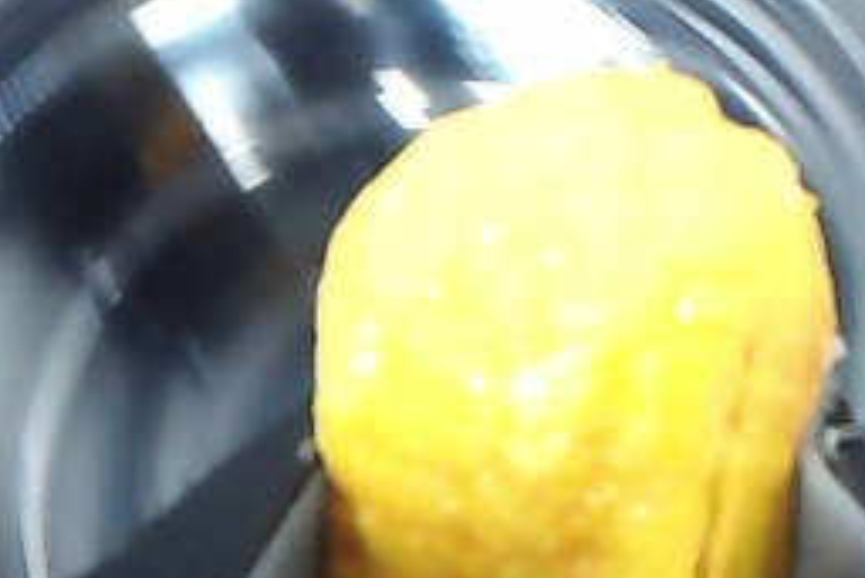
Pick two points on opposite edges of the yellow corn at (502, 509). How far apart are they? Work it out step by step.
True size ≈ 3.6 cm
Edges: (333, 501), (788, 523)
Apparent size = sqrt((788 - 333)^2 + (523 - 501)^2) = 456 px
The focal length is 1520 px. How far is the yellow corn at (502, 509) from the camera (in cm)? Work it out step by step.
Depth = focal length * true size / apparent size = 1520 * 3.6 / 456 = 12.0 cm
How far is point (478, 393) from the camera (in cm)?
11.0
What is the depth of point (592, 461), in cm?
10.9
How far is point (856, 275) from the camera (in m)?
0.304
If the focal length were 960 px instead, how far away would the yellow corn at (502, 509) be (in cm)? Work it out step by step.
Depth = focal length * true size / apparent size = 960 * 3.6 / 456 = 7.6 cm
